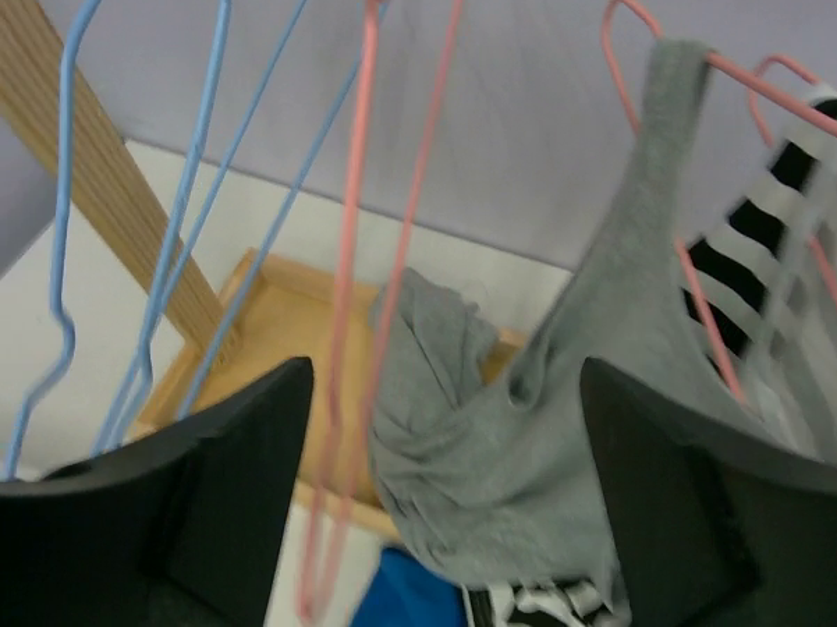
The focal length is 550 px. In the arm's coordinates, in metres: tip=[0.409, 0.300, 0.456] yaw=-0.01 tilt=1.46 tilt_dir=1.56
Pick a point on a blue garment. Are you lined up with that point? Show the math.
Blue garment: at (404, 598)
Going straight down, the gripper lands at: (425, 566)
Error right in the picture ≈ -0.018 m
Error up in the picture ≈ -0.023 m
Picture right, in the arm's axes = (cos(yaw), sin(yaw)) = (cos(-0.01), sin(-0.01)) = (1.000, -0.010)
Picture up, in the arm's axes = (-sin(yaw), cos(yaw)) = (0.010, 1.000)
Move = error right * picture right + error up * picture up = -0.018 * (1.000, -0.010) + (-0.023) * (0.010, 1.000) = (-0.018, -0.023) m
Goal = tip + move = (0.409, 0.300) + (-0.018, -0.023) = (0.391, 0.277) m
Length of the move = sqrt((-0.018)^2 + (-0.023)^2) = 0.029 m
Lined up (within 0.02 m)? 0.029 >= 0.02, so no
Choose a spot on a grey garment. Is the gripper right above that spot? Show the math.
Grey garment: at (488, 477)
Going straight down, the gripper lands at: (425, 566)
Error right in the picture ≈ 0.054 m
Error up in the picture ≈ 0.071 m
Picture right, in the arm's axes = (cos(yaw), sin(yaw)) = (cos(-0.01), sin(-0.01)) = (1.000, -0.010)
Picture up, in the arm's axes = (-sin(yaw), cos(yaw)) = (0.010, 1.000)
Move = error right * picture right + error up * picture up = 0.054 * (1.000, -0.010) + 0.071 * (0.010, 1.000) = (0.055, 0.070) m
Goal = tip + move = (0.409, 0.300) + (0.055, 0.070) = (0.464, 0.370) m
Length of the move = sqrt(0.055^2 + 0.070^2) = 0.089 m
Lined up (within 0.02 m)? 0.089 >= 0.02, so no
